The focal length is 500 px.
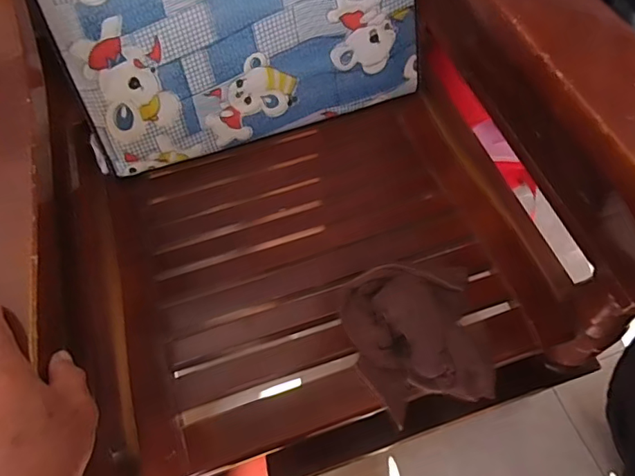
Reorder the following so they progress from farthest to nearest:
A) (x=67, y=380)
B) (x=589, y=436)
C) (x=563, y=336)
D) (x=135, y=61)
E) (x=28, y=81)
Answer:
1. (x=589, y=436)
2. (x=135, y=61)
3. (x=563, y=336)
4. (x=28, y=81)
5. (x=67, y=380)

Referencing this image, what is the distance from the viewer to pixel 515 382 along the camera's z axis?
0.72 m

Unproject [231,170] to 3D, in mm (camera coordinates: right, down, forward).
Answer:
(-136, -106, 782)

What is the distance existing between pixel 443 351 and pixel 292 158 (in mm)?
393

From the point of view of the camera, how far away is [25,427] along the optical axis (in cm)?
30.4

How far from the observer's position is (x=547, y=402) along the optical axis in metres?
0.85

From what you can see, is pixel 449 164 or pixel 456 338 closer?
pixel 456 338

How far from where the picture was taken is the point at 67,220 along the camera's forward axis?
0.55 m

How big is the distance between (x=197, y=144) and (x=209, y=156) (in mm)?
41

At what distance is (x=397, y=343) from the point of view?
22.86 inches

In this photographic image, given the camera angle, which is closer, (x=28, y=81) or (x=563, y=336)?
(x=28, y=81)

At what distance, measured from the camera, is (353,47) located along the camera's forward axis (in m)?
0.73

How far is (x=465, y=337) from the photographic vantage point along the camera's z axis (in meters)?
0.56

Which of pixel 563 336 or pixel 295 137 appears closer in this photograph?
pixel 563 336

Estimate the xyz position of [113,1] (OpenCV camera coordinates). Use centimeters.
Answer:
(-25.5, -29.6, 62.2)

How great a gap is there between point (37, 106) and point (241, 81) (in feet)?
0.93

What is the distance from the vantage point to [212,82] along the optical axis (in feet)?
2.32

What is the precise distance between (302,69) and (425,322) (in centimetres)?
41.0

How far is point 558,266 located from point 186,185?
55.0cm

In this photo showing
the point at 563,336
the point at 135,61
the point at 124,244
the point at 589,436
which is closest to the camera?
the point at 563,336

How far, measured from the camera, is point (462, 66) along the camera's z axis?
68.3 centimetres

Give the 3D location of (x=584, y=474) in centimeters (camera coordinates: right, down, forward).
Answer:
(43.0, 38.1, 79.9)

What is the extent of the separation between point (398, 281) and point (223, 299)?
0.24m
